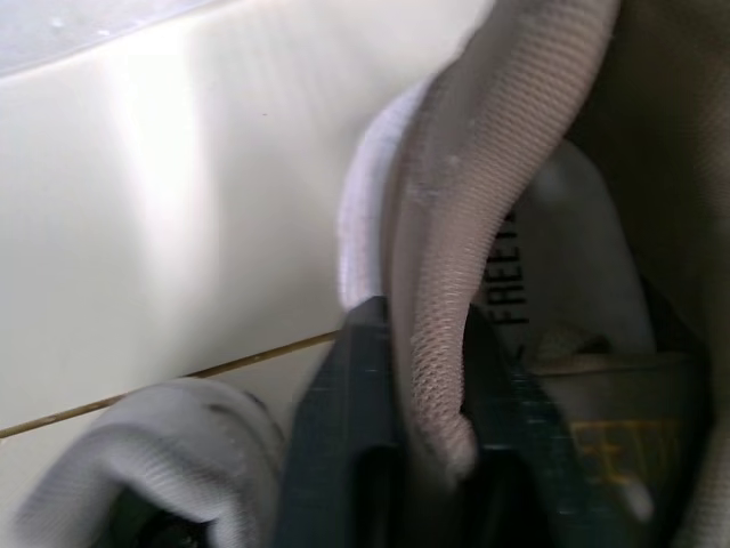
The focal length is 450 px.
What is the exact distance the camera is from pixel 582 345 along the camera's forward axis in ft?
0.316

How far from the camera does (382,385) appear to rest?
0.061 metres

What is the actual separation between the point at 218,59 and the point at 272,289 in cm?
9.4

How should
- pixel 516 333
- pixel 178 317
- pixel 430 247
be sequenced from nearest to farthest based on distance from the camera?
pixel 430 247
pixel 516 333
pixel 178 317

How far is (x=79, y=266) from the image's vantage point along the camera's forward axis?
14.8 cm

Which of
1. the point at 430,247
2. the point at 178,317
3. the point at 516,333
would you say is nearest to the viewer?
the point at 430,247

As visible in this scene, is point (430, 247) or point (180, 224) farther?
point (180, 224)

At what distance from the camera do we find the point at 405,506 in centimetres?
5.9

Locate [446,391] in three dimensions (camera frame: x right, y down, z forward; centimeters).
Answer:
(1.0, 1.5, 5.8)

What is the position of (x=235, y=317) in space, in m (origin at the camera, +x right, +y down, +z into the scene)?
(-0.043, 0.015, 0.146)

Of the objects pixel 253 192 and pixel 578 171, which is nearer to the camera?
pixel 578 171

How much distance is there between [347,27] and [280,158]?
0.062 meters

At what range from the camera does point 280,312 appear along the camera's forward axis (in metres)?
0.146

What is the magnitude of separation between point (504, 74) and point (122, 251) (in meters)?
0.140

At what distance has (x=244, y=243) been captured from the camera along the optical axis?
0.501 ft

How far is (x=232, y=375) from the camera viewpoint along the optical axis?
0.141 m

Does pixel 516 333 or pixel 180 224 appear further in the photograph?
pixel 180 224

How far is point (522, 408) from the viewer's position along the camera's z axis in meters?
0.059

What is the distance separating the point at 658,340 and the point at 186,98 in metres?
0.168

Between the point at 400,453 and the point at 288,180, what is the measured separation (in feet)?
0.399

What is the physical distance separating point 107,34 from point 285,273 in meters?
0.118

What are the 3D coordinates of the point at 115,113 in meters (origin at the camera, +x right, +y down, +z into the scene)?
(-0.093, -0.059, 0.163)

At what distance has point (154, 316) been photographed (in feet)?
0.475
